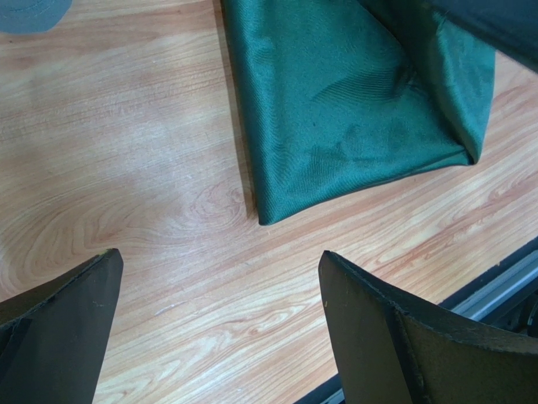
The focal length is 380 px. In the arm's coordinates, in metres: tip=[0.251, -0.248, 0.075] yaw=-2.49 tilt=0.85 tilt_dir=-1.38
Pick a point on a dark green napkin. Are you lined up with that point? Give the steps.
Dark green napkin: at (364, 76)
Going straight down, the gripper lands at: (165, 231)
Error right in the picture: about 0.140 m
Error up in the picture: about 0.098 m
Picture right, in the arm's axes = (cos(yaw), sin(yaw)) = (cos(-2.49), sin(-2.49)) = (-0.795, -0.606)
Picture up, in the arm's axes = (-sin(yaw), cos(yaw)) = (0.606, -0.795)
Move = error right * picture right + error up * picture up = 0.140 * (-0.795, -0.606) + 0.098 * (0.606, -0.795) = (-0.052, -0.163) m
Target = tip + move = (0.251, -0.248) + (-0.052, -0.163) = (0.199, -0.411) m
Distance to move = sqrt((-0.052)^2 + (-0.163)^2) = 0.171 m
Lined up (within 0.02 m)? 0.171 >= 0.02, so no
